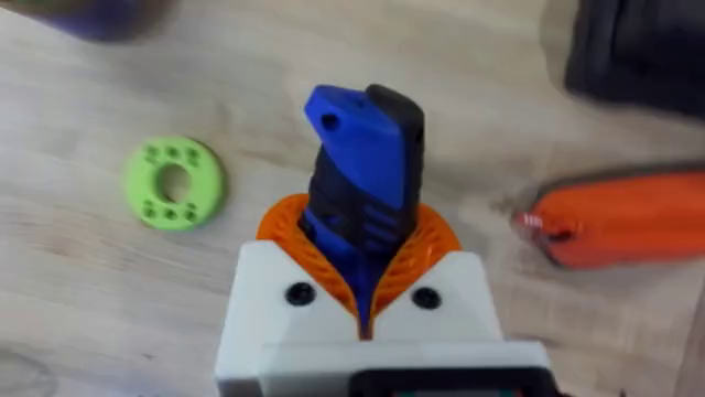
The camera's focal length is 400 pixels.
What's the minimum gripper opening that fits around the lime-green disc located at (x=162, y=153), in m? 0.091 metres
